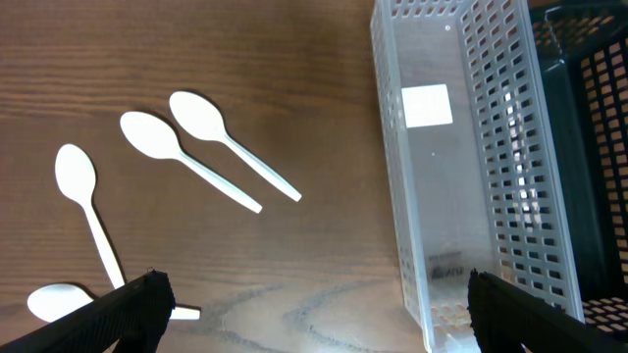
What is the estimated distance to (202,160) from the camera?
0.335 m

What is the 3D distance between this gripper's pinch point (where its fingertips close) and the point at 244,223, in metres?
0.247

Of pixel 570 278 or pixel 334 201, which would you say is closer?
pixel 570 278

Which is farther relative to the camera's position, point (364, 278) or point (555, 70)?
point (555, 70)

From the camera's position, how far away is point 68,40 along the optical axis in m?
0.342

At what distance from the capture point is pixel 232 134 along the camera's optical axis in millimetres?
339

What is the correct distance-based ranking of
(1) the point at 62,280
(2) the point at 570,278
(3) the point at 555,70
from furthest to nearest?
(3) the point at 555,70
(1) the point at 62,280
(2) the point at 570,278

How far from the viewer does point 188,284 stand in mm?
321

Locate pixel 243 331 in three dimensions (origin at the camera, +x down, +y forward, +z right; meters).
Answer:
(0.156, 0.319, -0.073)

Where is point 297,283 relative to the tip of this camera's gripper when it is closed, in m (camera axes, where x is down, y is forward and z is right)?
(0.076, 0.232, -0.018)

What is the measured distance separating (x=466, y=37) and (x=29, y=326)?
1.773 ft

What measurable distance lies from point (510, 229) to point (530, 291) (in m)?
0.058

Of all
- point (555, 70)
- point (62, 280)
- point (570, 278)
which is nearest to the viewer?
point (570, 278)

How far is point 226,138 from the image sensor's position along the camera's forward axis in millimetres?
336

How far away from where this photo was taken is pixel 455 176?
0.346 m

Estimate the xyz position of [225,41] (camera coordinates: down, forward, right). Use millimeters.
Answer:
(-150, 350, -101)

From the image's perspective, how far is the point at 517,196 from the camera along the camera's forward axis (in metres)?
0.297

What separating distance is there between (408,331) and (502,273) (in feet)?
0.379

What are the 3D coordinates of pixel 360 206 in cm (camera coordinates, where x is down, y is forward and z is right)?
(3.1, 33.9, 4.7)

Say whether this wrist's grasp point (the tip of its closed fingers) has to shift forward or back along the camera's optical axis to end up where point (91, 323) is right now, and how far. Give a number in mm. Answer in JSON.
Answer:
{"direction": "back", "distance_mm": 31}

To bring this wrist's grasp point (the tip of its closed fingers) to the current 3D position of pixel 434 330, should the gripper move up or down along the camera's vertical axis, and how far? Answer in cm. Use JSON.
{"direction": "down", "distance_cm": 9.5}

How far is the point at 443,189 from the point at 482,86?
116 mm

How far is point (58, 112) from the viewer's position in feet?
1.091

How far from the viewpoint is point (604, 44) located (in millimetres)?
318

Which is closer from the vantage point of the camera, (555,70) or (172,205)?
(172,205)

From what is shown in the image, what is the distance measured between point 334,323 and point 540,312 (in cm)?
28.6

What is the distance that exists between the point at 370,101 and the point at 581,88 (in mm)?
230
